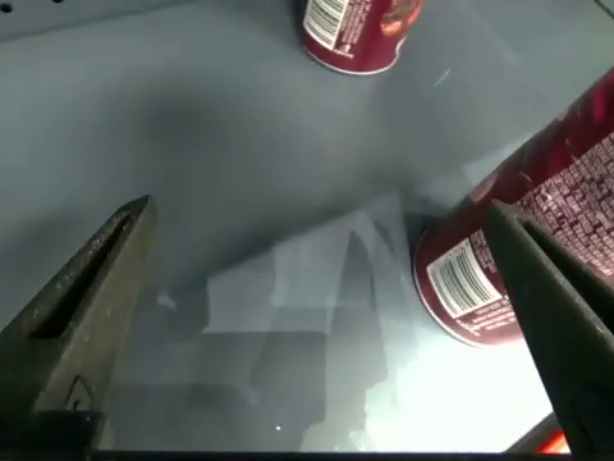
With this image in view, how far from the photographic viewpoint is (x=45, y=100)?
0.19 meters

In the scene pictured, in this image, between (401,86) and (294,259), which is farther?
(401,86)

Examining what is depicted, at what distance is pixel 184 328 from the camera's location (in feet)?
0.52

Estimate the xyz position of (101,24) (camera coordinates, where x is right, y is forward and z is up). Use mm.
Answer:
(-108, 215, 108)

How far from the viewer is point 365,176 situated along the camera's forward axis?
0.699ft

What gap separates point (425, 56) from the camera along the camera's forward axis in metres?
0.27

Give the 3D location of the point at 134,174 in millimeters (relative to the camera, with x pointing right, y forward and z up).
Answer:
(-77, 183, 25)

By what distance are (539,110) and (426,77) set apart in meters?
0.08

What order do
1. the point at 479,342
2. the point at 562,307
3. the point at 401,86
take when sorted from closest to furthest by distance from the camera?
the point at 562,307 → the point at 479,342 → the point at 401,86

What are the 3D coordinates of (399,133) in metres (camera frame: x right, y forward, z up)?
(0.051, 0.233, 0.053)

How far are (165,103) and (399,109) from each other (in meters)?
0.13

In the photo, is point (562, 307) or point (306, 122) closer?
point (562, 307)

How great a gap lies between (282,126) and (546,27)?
0.797 feet

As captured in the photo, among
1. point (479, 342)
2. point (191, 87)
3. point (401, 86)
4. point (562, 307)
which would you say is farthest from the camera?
point (401, 86)

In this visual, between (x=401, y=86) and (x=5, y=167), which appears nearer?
(x=5, y=167)

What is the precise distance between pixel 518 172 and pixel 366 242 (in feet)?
0.25

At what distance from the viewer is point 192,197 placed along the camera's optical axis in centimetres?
18.4

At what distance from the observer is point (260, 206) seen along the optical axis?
0.19 m

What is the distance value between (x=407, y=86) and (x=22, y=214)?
0.21m

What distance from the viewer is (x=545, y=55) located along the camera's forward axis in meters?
0.30

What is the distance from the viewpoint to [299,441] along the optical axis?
152mm

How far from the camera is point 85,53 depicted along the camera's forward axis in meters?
0.20
